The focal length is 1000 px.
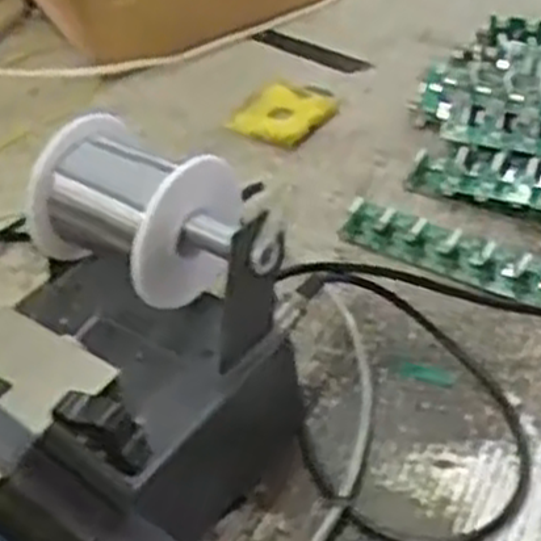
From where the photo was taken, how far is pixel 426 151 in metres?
0.579

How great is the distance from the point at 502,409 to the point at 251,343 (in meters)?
0.129

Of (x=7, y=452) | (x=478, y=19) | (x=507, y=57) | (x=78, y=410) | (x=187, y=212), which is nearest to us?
(x=7, y=452)

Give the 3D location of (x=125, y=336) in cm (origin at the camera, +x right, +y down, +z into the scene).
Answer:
(-6.1, 2.8, 42.2)

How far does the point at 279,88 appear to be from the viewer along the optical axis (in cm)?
65.0

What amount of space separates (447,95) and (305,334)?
16.2 cm

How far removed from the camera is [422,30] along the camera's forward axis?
0.704 m

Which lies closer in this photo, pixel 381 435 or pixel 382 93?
pixel 381 435

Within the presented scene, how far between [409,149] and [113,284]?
0.795 feet

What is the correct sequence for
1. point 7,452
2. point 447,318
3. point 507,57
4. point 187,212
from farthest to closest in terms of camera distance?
point 507,57
point 447,318
point 187,212
point 7,452

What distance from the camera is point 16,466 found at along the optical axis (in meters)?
0.271

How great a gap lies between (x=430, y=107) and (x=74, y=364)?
1.002 feet

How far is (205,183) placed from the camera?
0.400 m

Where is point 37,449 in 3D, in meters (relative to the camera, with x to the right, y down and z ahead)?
(-0.063, 0.048, 0.273)

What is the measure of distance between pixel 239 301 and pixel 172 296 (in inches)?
1.18

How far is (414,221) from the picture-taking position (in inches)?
21.36

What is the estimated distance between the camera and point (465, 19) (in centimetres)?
70.9

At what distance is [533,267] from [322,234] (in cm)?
11.7

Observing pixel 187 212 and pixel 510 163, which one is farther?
pixel 510 163

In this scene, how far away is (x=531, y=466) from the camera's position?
1.449ft

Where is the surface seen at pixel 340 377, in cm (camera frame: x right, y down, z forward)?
(3.4, 5.2, 48.5)

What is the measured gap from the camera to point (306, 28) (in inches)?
27.41

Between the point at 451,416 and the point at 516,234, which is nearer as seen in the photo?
the point at 451,416
